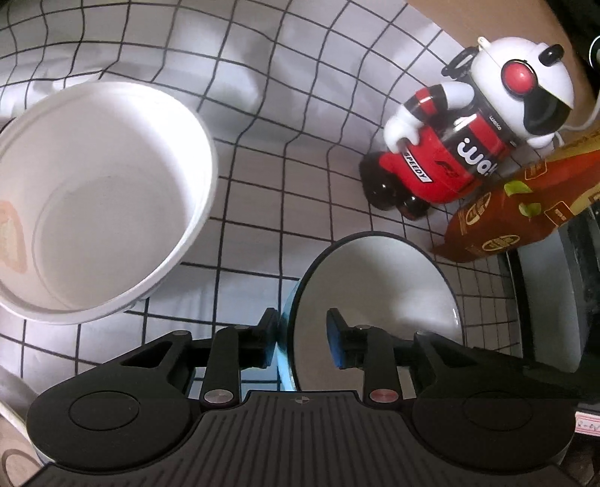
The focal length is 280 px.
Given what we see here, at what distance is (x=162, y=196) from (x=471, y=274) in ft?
1.197

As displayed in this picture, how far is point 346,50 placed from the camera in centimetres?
22.3

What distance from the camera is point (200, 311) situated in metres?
0.172

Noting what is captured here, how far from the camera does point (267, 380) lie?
6.79 inches

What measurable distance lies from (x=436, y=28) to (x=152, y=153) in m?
0.283

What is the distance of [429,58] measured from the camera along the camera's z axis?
8.60 inches

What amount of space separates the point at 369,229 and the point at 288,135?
0.387ft

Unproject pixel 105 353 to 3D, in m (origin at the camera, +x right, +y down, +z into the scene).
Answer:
(-0.123, 0.067, 0.134)

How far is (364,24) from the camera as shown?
19.9cm

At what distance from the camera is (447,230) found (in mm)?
303

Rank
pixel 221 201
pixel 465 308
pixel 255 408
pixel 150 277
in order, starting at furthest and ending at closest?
pixel 465 308, pixel 221 201, pixel 150 277, pixel 255 408

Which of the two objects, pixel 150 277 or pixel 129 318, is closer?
pixel 150 277

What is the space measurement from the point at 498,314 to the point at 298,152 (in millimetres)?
356

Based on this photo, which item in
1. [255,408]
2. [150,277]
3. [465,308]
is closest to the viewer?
[255,408]

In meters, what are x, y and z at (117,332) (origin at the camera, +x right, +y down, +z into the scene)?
(-0.116, 0.054, 0.143)

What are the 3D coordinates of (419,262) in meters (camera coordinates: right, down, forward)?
(0.088, 0.012, 0.194)

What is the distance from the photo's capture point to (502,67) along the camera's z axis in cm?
13.0

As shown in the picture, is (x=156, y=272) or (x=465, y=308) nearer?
(x=156, y=272)

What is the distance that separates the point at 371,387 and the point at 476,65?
0.230 metres

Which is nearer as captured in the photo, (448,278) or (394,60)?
(394,60)

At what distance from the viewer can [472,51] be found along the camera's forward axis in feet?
0.508

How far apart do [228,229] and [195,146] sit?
0.076 meters

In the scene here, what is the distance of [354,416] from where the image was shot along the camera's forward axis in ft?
0.171
